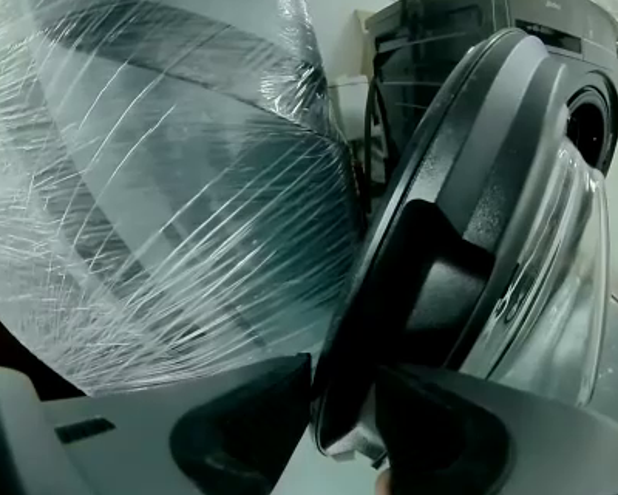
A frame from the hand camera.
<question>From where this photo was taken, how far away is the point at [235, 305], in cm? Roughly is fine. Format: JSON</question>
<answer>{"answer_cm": 29}</answer>
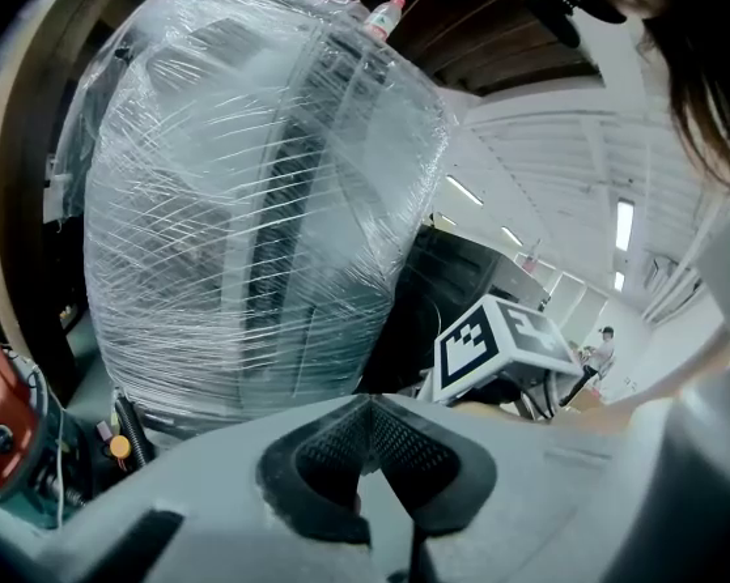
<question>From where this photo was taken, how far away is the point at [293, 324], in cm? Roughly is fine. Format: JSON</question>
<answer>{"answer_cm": 32}</answer>
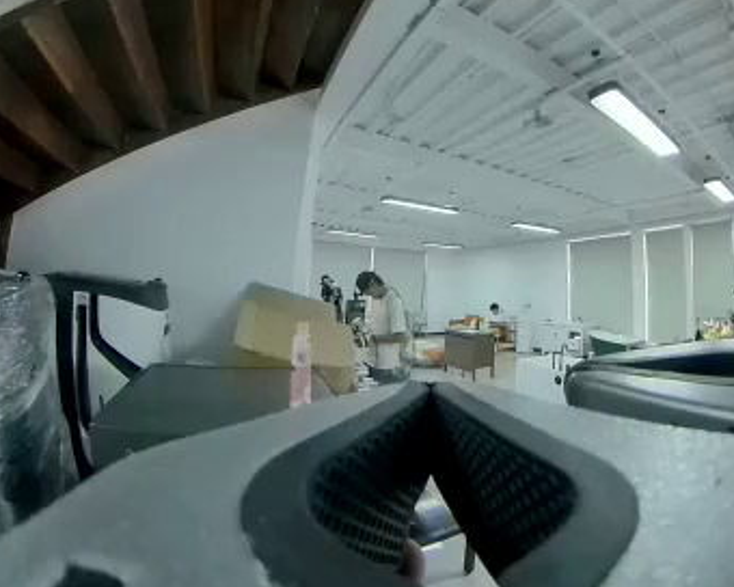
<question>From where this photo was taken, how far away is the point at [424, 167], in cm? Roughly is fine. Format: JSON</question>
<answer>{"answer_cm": 323}</answer>
